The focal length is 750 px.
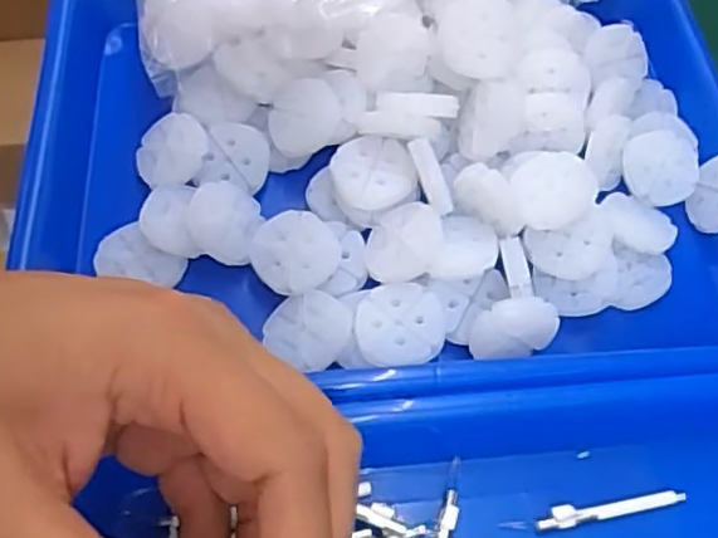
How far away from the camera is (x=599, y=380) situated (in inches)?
11.34

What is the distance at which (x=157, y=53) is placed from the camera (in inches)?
13.78

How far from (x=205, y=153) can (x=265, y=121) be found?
0.116ft

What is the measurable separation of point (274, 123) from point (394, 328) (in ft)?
0.40

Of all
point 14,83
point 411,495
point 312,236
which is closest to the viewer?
point 411,495

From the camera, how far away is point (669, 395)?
28.8 cm

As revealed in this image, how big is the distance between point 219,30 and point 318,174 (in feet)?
0.26

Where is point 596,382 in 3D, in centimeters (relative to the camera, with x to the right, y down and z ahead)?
(9.1, 4.4, 28.7)

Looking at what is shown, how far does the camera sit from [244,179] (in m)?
0.35

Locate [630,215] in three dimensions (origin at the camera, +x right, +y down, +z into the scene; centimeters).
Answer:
(12.4, -2.5, 34.1)

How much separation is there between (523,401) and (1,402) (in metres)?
0.18

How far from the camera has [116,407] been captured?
0.612 ft

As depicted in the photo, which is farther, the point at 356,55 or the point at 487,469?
the point at 356,55

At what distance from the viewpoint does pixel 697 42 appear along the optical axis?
38.8 cm

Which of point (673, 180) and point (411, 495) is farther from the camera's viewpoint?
point (673, 180)

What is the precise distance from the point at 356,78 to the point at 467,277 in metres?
0.11

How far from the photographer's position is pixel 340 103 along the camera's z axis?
1.152 ft

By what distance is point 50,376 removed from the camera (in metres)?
0.18

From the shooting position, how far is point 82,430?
189mm

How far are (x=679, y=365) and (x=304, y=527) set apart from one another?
180mm

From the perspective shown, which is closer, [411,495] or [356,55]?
[411,495]

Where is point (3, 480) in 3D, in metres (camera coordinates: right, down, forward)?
(-0.083, 0.049, 0.179)

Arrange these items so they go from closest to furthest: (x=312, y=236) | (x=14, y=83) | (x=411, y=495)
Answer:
(x=411, y=495), (x=312, y=236), (x=14, y=83)
